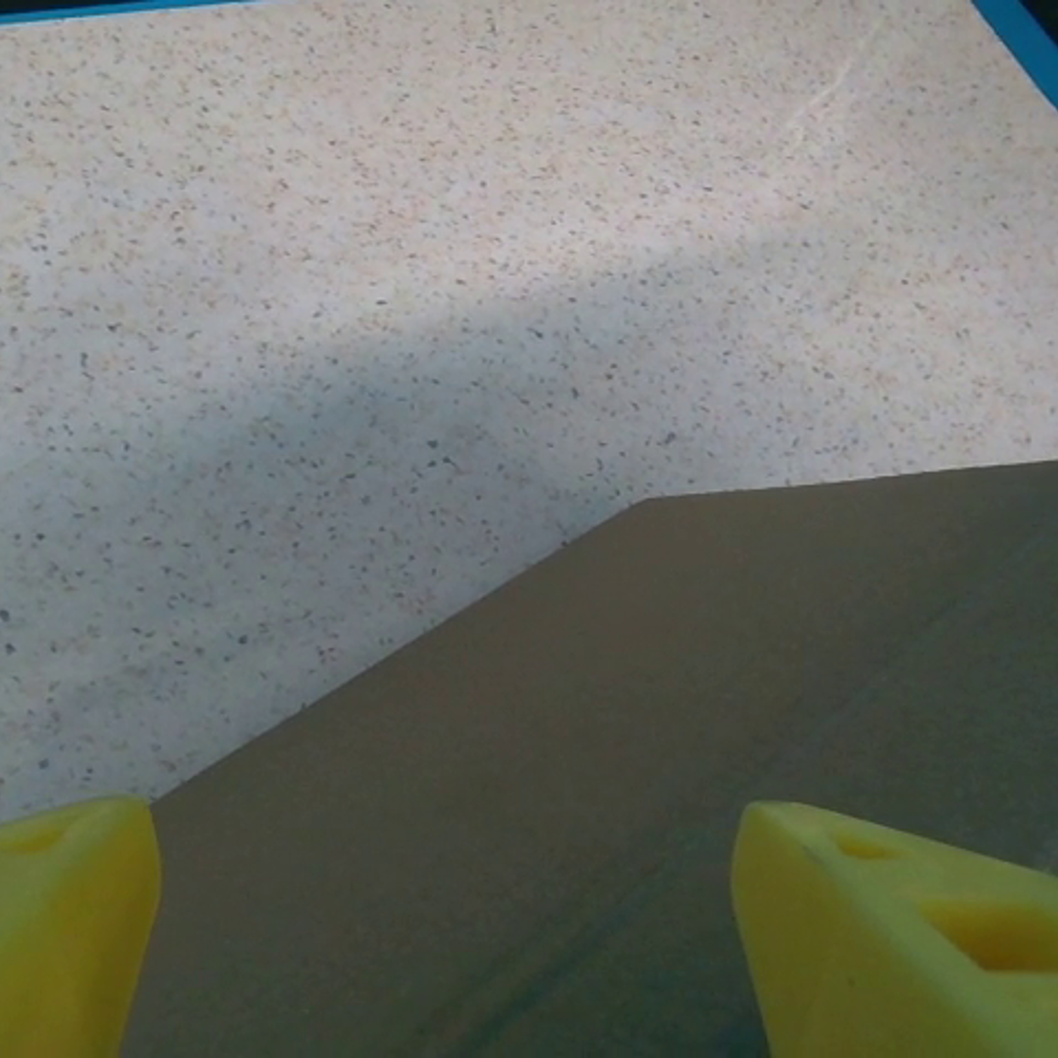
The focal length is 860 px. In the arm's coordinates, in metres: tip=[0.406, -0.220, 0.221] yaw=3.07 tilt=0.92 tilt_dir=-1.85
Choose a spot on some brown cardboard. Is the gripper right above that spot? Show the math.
Brown cardboard: at (468, 858)
Going straight down, the gripper lands at: (341, 872)
Gap right in the picture ≈ 0.019 m
Gap up in the picture ≈ 0.002 m
Picture right, in the arm's axes = (cos(yaw), sin(yaw)) = (cos(3.07), sin(3.07)) = (-0.997, 0.072)
Picture up, in the arm's axes = (-sin(yaw), cos(yaw)) = (-0.072, -0.997)
Move = gap right · picture right + gap up · picture up = 0.019 · (-0.997, 0.072) + 0.002 · (-0.072, -0.997) = (-0.019, -0.001) m
Target = tip + move = (0.406, -0.220) + (-0.019, -0.001) = (0.387, -0.221) m
Distance to move = √((-0.019)² + (-0.001)²) = 0.019 m
Lined up (within 0.02 m)? 0.019 < 0.02, so yes
